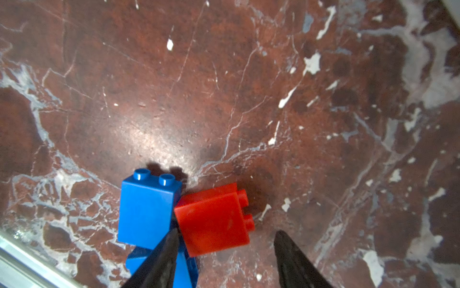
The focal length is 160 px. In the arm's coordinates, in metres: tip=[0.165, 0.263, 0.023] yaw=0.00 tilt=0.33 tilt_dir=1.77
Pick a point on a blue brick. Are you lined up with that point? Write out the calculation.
Blue brick: at (151, 194)
Going straight down, the gripper lands at: (225, 236)
Gap right in the image ≈ -0.044 m
Gap up in the image ≈ 0.023 m
Image right, in the arm's axes = (cos(yaw), sin(yaw)) = (cos(0.00), sin(0.00)) = (1.000, 0.000)
Image up, in the arm's axes = (-sin(yaw), cos(yaw)) = (0.000, 1.000)
Move = gap right × image right + gap up × image up = -0.044 × (1.000, 0.000) + 0.023 × (0.000, 1.000) = (-0.044, 0.023) m
Goal = tip + move = (0.165, 0.263) + (-0.044, 0.023) = (0.121, 0.286) m
Length of the move = √((-0.044)² + 0.023²) = 0.050 m
Lined up (within 0.02 m)? 0.050 ≥ 0.02, so no
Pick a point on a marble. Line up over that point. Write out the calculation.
Marble: at (299, 99)
Going straight down, the gripper lands at: (225, 236)
Gap right in the image ≈ 0.042 m
Gap up in the image ≈ 0.074 m
Image right, in the arm's axes = (cos(yaw), sin(yaw)) = (cos(0.00), sin(0.00)) = (1.000, 0.000)
Image up, in the arm's axes = (-sin(yaw), cos(yaw)) = (0.000, 1.000)
Move = gap right × image right + gap up × image up = 0.042 × (1.000, 0.000) + 0.074 × (0.000, 1.000) = (0.042, 0.074) m
Goal = tip + move = (0.165, 0.263) + (0.042, 0.074) = (0.207, 0.337) m
Length of the move = √(0.042² + 0.074²) = 0.085 m
Lined up already (within 0.02 m)? 0.085 ≥ 0.02, so no
